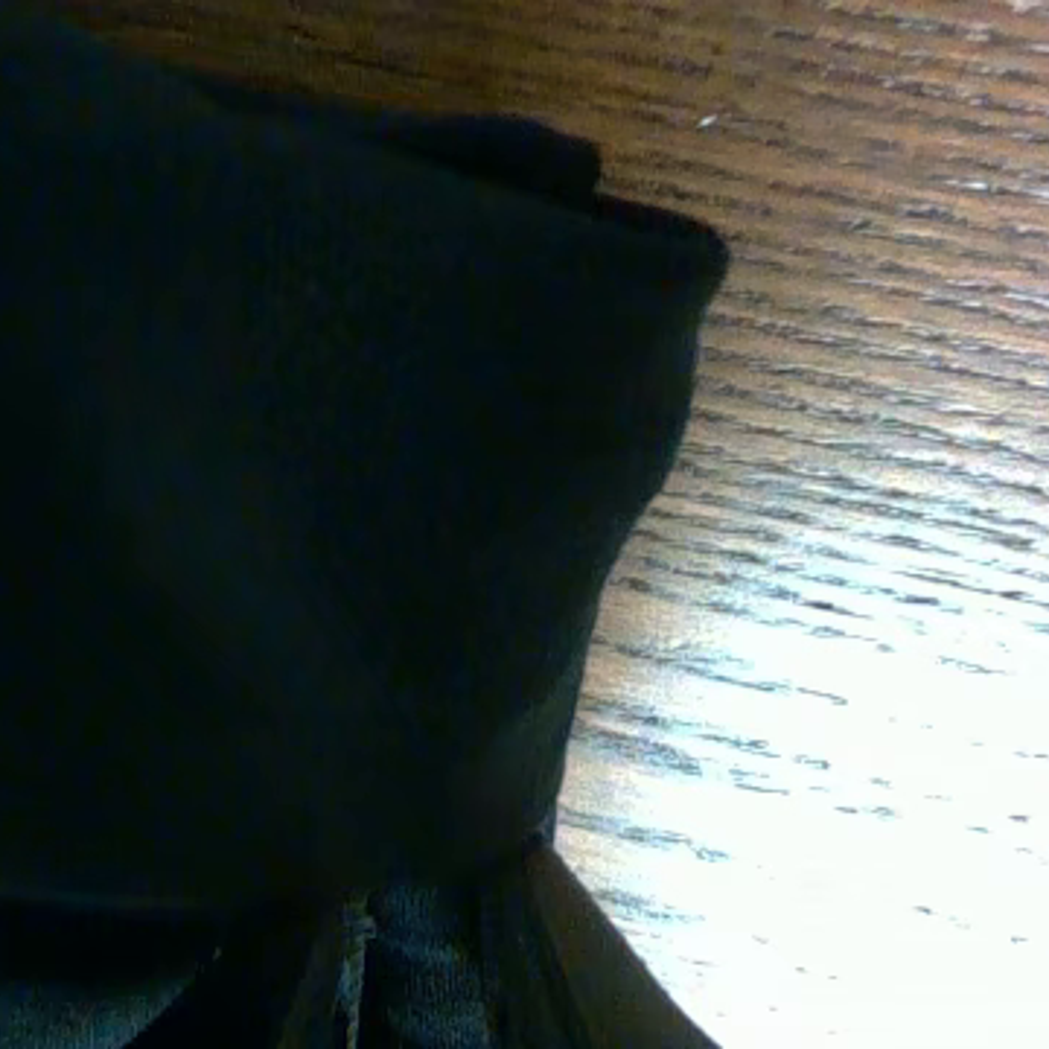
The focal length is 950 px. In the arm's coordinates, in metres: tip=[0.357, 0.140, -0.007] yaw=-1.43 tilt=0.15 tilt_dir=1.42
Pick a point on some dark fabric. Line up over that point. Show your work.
Dark fabric: at (94, 391)
Where the gripper would land: (417, 868)
Error right in the image ~ -0.026 m
Error up in the image ~ 0.048 m
Image right, in the arm's axes = (cos(yaw), sin(yaw)) = (cos(-1.43), sin(-1.43)) = (0.140, -0.990)
Image up, in the arm's axes = (-sin(yaw), cos(yaw)) = (0.990, 0.140)
Move = error right * image right + error up * image up = -0.026 * (0.140, -0.990) + 0.048 * (0.990, 0.140) = (0.044, 0.032) m
New position = tip + move = (0.357, 0.140) + (0.044, 0.032) = (0.401, 0.172) m
Distance to move = sqrt(0.044**2 + 0.032**2) = 0.054 m
Lined up before moving (within 0.02 m)? 0.054 >= 0.02, so no
